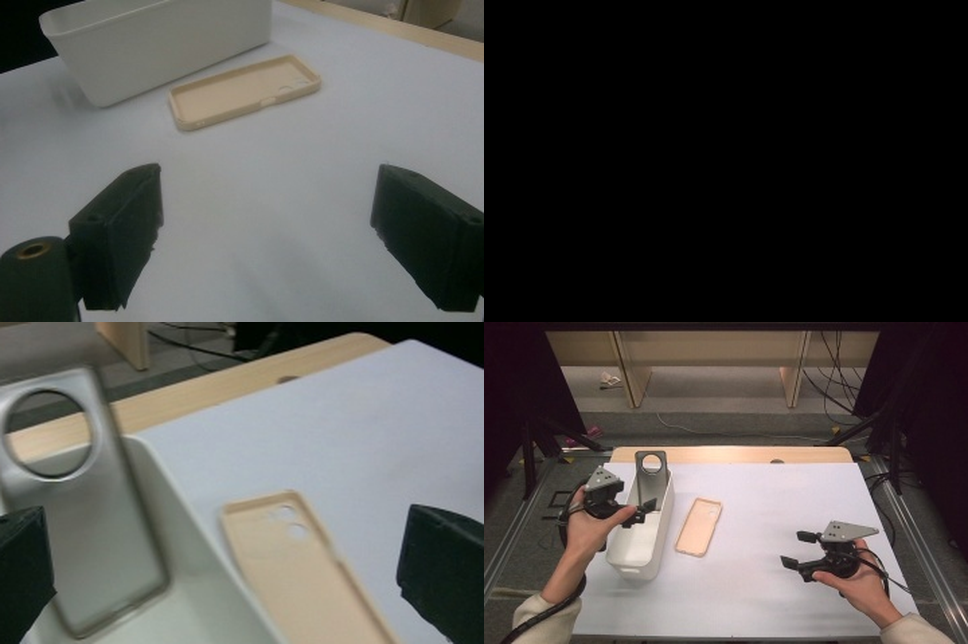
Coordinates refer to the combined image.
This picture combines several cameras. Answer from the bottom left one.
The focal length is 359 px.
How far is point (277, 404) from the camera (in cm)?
45.0
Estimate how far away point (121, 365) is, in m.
1.858
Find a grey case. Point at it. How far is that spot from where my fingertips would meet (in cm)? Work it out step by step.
Where the fingertips would meet: at (225, 515), depth ≈ 11.4 cm
Grey case: at (70, 516), depth ≈ 22.8 cm
Forward = object depth − fingertip depth = 22.8 − 11.4 = 11.4 cm
Right of the fingertips ≈ -9.0 cm
Down from the fingertips ≈ 0.9 cm
Total distance = √(forward² + right² + down²) = √(11.4² + (-9.0)² + 0.9²) = 14.6 cm
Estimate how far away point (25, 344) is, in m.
1.997
